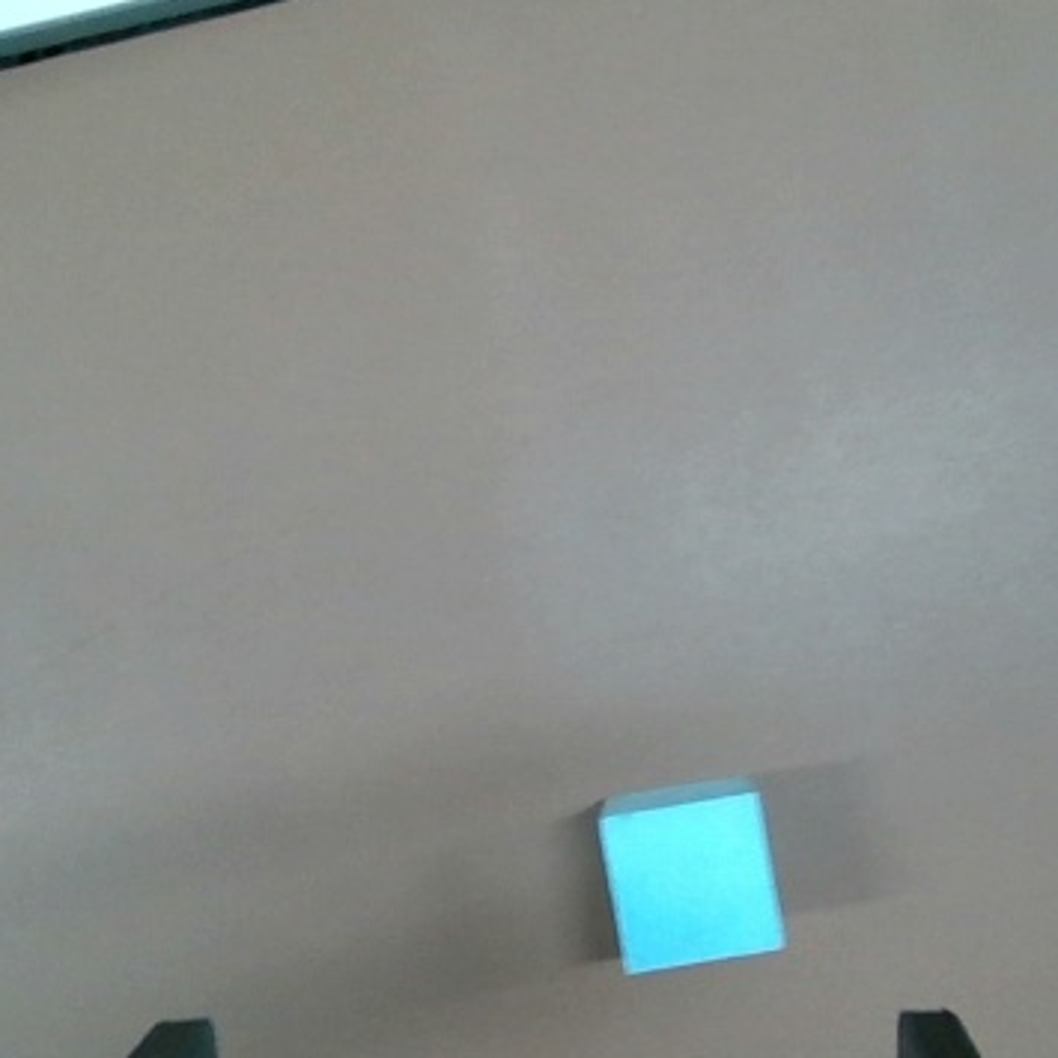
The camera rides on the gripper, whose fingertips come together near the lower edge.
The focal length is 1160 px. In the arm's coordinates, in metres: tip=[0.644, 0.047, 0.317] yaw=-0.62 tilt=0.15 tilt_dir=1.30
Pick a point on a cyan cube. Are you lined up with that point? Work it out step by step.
Cyan cube: at (686, 850)
Going straight down, the gripper lands at: (647, 769)
Offset right in the picture ≈ 0.017 m
Offset up in the picture ≈ -0.024 m
Picture right, in the arm's axes = (cos(yaw), sin(yaw)) = (cos(-0.62), sin(-0.62)) = (0.814, -0.581)
Picture up, in the arm's axes = (-sin(yaw), cos(yaw)) = (0.581, 0.814)
Move = offset right × picture right + offset up × picture up = 0.017 × (0.814, -0.581) + (-0.024) × (0.581, 0.814) = (0.000, -0.029) m
Goal = tip + move = (0.644, 0.047) + (0.000, -0.029) = (0.644, 0.018) m
Distance to move = √(0.000² + (-0.029)²) = 0.029 m
Lined up (within 0.02 m)? 0.029 ≥ 0.02, so no
